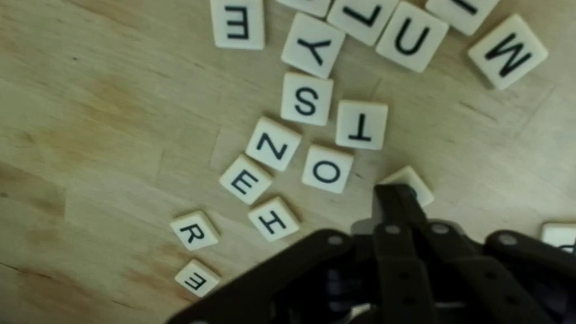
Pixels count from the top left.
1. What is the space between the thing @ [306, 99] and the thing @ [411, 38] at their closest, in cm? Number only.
2.0
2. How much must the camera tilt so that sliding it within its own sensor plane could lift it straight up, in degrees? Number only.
58
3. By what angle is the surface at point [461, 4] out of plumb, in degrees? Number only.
89
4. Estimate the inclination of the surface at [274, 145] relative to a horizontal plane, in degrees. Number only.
1
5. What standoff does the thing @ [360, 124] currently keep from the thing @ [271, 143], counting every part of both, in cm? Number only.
1.5
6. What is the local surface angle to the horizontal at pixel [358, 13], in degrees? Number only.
0
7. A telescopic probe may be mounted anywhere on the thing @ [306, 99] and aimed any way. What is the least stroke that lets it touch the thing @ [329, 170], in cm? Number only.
1.0
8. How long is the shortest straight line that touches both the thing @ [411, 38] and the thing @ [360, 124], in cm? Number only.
1.7
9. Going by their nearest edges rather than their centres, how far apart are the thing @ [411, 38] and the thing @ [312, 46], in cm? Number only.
1.2
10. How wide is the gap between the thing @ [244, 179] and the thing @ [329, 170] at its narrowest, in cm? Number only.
1.4
